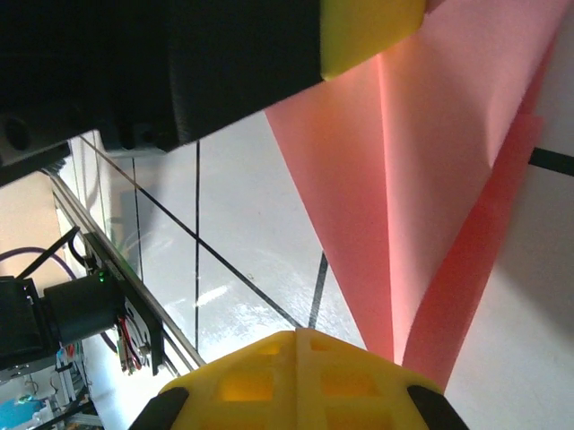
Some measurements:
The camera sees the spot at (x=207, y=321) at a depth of 0.239 metres.
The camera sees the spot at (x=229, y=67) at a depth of 0.073 metres.
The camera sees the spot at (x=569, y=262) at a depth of 0.081 metres.
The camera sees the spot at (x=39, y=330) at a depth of 0.317 metres.
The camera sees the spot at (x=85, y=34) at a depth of 0.073 metres.
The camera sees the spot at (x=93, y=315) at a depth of 0.348 metres.
